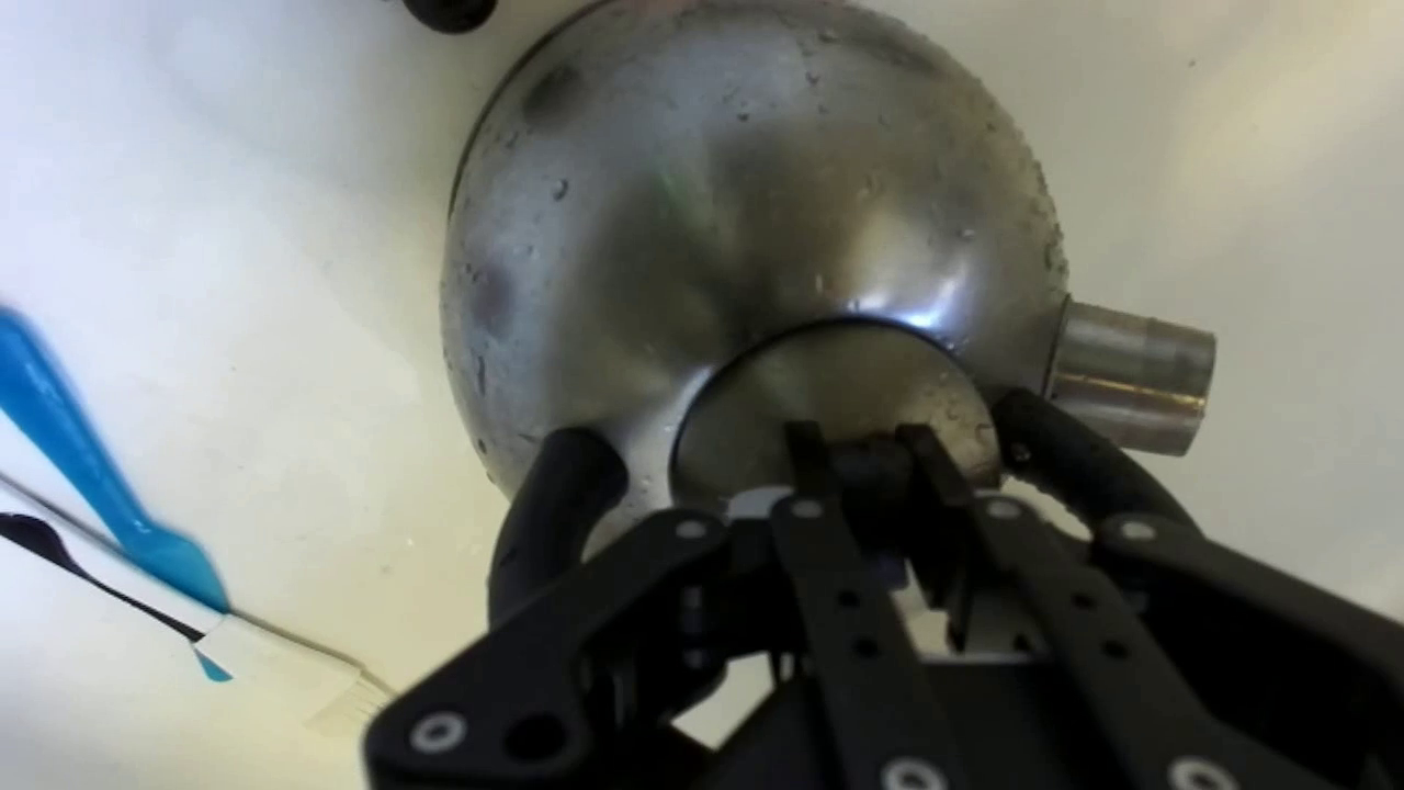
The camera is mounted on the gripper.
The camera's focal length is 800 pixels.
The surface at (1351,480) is 0.0 cm above the table.
